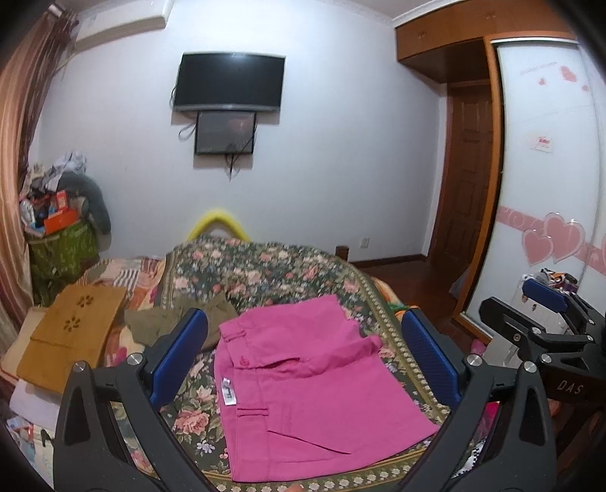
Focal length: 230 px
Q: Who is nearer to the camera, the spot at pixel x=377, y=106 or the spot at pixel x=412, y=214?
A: The spot at pixel x=377, y=106 is nearer the lens.
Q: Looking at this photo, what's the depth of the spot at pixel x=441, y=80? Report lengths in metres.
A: The camera is 1.7m from the spot at pixel x=441, y=80.
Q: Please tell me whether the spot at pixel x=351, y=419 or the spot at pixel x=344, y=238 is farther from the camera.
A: The spot at pixel x=344, y=238 is further away.
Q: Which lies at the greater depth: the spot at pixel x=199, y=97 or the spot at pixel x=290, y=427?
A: The spot at pixel x=199, y=97 is deeper.
